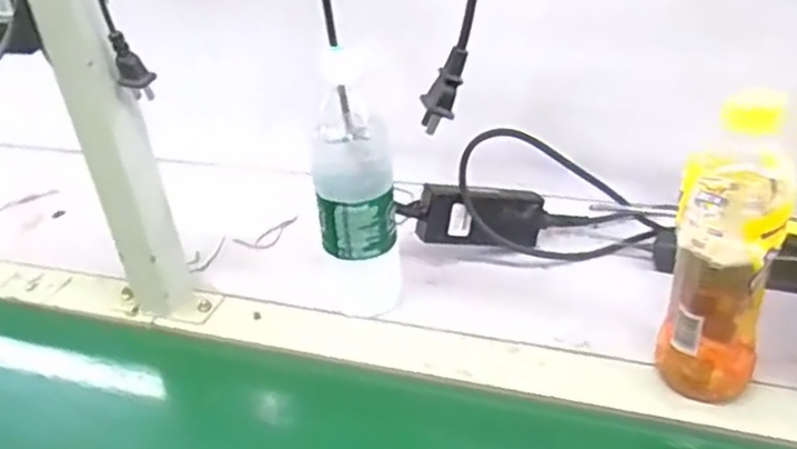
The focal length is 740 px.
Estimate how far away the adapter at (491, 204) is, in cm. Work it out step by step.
Edge pixels: (419, 217), (546, 226)
Physical span ≈ 11.9 cm
Span in the image = √((546 − 419)² + (226 − 217)²) = 127 px
Distance = focal length × physical span ÷ span in the image = 740 × 11.9 ÷ 127 = 69.3 cm
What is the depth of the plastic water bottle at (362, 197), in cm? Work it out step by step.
Edge pixels: (339, 46), (367, 318)
Physical span ≈ 22.5 cm
Span in the image = √((367 − 339)² + (318 − 46)²) = 273 px
Distance = focal length × physical span ÷ span in the image = 740 × 22.5 ÷ 273 = 61.0 cm
